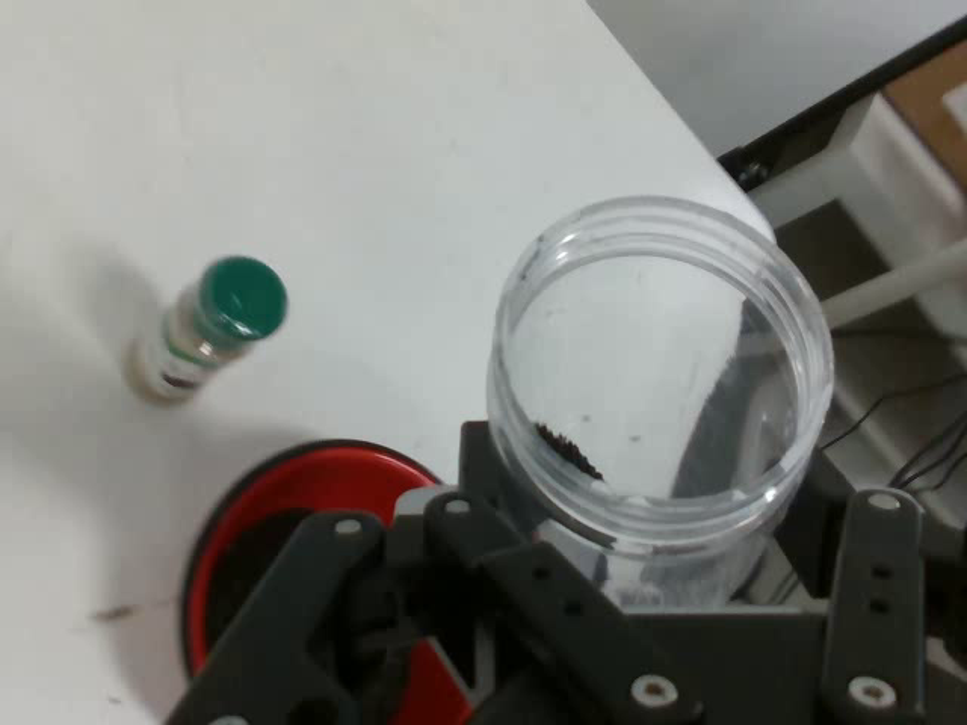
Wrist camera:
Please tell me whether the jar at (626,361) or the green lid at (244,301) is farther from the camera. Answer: The green lid.
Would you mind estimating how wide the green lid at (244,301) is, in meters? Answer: About 0.035 m.
